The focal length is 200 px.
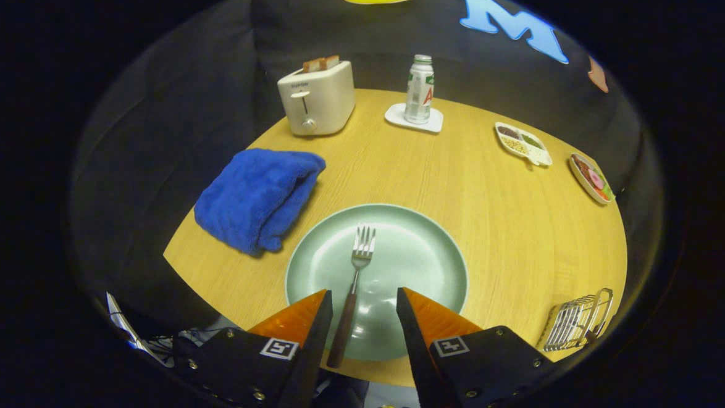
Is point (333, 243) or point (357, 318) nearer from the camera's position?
point (357, 318)

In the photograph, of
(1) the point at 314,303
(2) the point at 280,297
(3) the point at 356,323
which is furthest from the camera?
(2) the point at 280,297

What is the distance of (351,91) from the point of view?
0.402 meters

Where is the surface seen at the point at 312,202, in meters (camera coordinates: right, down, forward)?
(-0.075, -0.002, 0.289)

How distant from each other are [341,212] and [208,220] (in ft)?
0.607

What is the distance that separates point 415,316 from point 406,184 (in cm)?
24.0

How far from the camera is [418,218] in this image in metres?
0.230

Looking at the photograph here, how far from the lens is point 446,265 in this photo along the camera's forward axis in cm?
20.5

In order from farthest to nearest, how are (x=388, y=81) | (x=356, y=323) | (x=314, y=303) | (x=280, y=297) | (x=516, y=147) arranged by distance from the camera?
(x=388, y=81)
(x=516, y=147)
(x=280, y=297)
(x=356, y=323)
(x=314, y=303)

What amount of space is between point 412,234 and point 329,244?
10.1 centimetres

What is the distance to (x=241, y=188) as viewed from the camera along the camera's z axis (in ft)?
0.705

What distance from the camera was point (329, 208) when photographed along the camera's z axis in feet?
0.922

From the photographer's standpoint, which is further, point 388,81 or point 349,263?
point 388,81

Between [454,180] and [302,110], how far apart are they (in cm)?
30.7

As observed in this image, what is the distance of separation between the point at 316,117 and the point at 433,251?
32.7cm

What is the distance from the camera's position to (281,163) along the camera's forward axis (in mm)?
233

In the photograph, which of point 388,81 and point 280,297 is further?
point 388,81

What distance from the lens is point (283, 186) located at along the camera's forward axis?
21.5 centimetres

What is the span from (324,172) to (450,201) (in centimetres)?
21.0

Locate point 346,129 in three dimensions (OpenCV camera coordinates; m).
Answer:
(-0.035, -0.189, 0.411)

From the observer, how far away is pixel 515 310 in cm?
15.9

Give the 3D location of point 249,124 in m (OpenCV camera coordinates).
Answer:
(-0.449, -0.362, 0.634)

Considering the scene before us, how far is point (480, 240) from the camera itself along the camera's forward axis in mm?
237
